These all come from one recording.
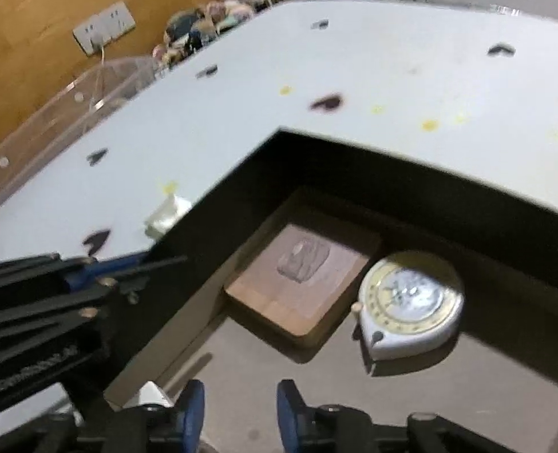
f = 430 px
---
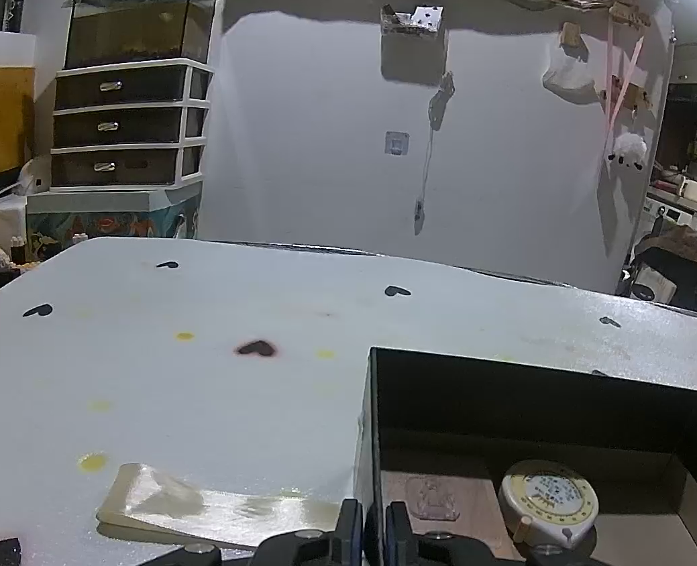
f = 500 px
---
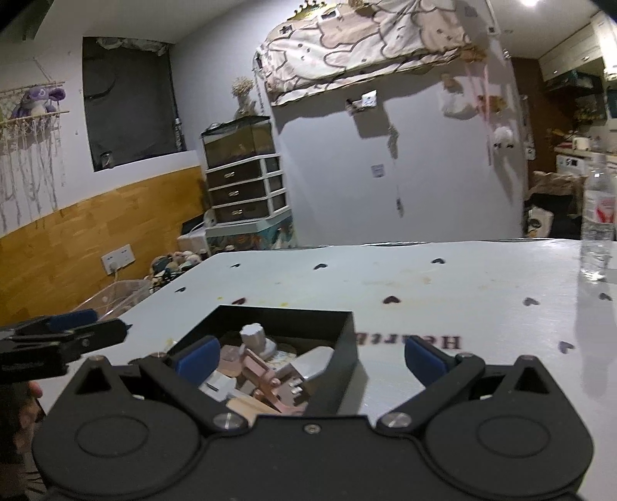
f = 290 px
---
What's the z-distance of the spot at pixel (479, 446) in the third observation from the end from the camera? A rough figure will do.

around 3 in

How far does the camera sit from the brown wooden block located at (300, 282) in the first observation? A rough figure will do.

around 9 in

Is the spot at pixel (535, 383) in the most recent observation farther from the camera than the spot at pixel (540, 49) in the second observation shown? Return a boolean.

false

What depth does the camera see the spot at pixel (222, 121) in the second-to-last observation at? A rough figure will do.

around 47 in

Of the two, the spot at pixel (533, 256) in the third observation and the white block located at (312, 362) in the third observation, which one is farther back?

the spot at pixel (533, 256) in the third observation

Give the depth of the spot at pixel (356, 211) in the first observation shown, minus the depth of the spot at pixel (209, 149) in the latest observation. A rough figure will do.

-41 in

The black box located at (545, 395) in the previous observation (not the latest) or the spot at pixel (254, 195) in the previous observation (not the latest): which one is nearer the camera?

the black box located at (545, 395) in the previous observation (not the latest)

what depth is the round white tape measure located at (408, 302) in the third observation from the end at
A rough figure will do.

around 8 in

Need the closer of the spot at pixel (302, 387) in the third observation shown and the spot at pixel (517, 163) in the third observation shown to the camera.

the spot at pixel (302, 387) in the third observation shown

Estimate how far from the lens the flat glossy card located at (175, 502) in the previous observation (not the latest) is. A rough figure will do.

around 8 in

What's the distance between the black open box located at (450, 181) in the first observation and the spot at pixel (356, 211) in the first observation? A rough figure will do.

around 3 in

